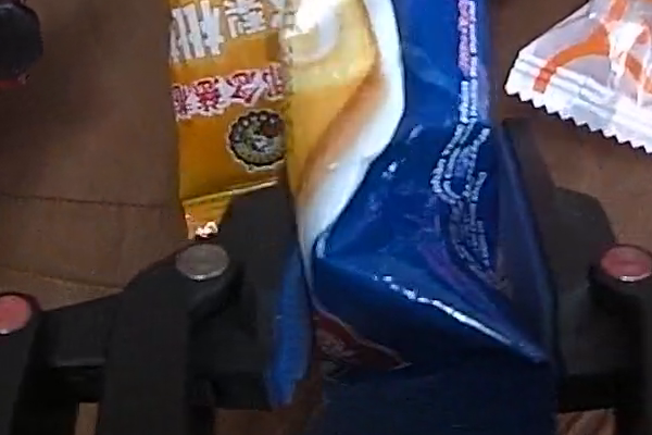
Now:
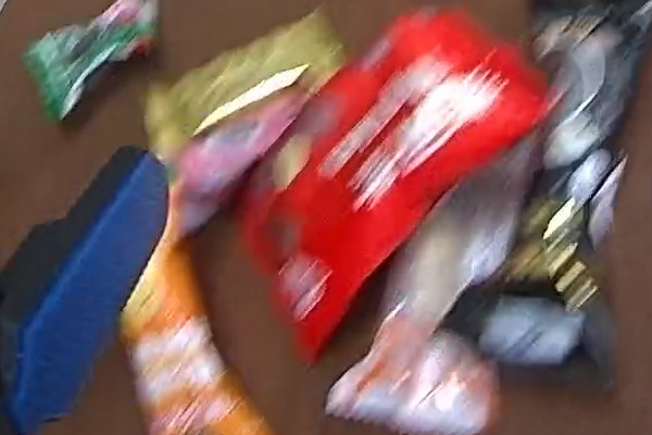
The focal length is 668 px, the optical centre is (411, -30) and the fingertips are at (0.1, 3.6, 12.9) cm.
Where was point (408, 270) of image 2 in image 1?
out of view
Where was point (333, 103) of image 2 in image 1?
out of view
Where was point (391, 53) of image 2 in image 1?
out of view
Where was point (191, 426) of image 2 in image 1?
[257, 104]
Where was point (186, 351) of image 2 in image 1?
out of view
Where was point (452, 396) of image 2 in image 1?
out of view
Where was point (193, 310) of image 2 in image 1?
out of view
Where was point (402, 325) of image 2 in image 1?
out of view
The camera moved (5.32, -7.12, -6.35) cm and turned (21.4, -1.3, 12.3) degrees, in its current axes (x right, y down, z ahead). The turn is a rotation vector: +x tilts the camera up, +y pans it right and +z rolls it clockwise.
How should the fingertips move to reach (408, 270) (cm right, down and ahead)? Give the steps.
Match in image 1: out of view, so can't triangulate
Depth by eye ≈ 19.8 cm
Right of the camera ≈ -0.1 cm
Down from the camera ≈ 9.6 cm
From the fingertips = (right, down, depth) − fingertips = (-0.1, 9.6, 19.8) − (0.1, 3.6, 12.9) = (-0.2, 6.0, 6.9) cm
Between the fingers? no
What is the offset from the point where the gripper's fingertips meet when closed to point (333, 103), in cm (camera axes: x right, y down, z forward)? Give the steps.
Match in image 1: out of view, so can't triangulate
Depth by eye ≈ 20.6 cm
Right of the camera = (x − centre x) × depth / focal length = (333 − 411) × 20.6 / 668 = -2.4 cm
Down from the camera = (y − centre y) × depth / focal length = (103 − (-30)) × 20.6 / 668 = 4.1 cm
From the fingertips = (right, down, depth) − fingertips = (-2.4, 4.1, 20.6) − (0.1, 3.6, 12.9) = (-2.5, 0.5, 7.7) cm
Between the fingers? no
